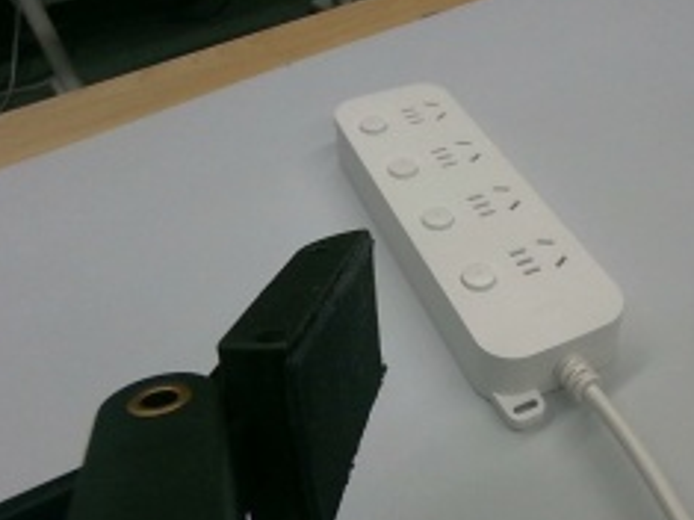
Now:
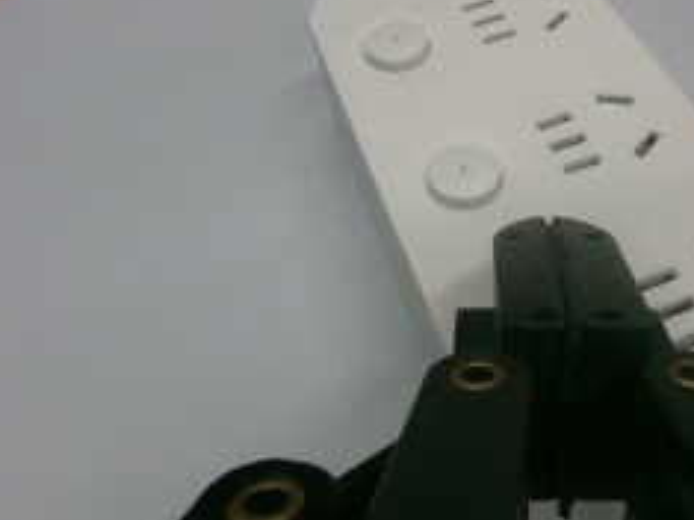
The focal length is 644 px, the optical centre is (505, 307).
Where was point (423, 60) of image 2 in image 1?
[385, 130]
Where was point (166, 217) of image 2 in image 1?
[260, 201]
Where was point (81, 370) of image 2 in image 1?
[228, 257]
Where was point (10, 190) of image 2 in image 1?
[177, 192]
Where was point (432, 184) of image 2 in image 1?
[390, 170]
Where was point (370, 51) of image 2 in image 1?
[362, 126]
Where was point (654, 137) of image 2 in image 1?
[478, 155]
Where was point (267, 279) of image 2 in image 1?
[312, 223]
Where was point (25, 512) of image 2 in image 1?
[212, 304]
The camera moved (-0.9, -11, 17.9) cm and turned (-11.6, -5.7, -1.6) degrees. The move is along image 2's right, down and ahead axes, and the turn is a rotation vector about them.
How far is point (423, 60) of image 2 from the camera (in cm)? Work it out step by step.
In image 1: (385, 130)
Lens distortion: small
With the camera's turn undone = (385, 130) rotated by (11.6, 5.7, 1.6) degrees = (451, -20)
Disparity in y = -20 - 60 = -80 px
Pixels from centre = -20 - 307 = -327 px
Depth = (focal length × move down - pixels from centre × move ahead) / disparity = (644 × (-11) - (-327) × 17.9) / (-80) = (-7084 - (-5853.3)) / (-80) = -1230.7 / (-80) = 15.4 cm
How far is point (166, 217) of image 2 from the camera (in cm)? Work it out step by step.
In image 1: (260, 201)
Lens distortion: small
With the camera's turn undone = (260, 201) rotated by (11.6, 5.7, 1.6) degrees = (325, 60)
Disparity in x = 325 - 166 = 159 px
Pixels from centre = 325 - 505 = -180 px
Depth = (focal length × move right - pixels from centre × move ahead) / disparity = (644 × (-0.9) - (-180) × 17.9) / 159 = (-579.6 - (-3222)) / 159 = 2642.4 / 159 = 16.6 cm
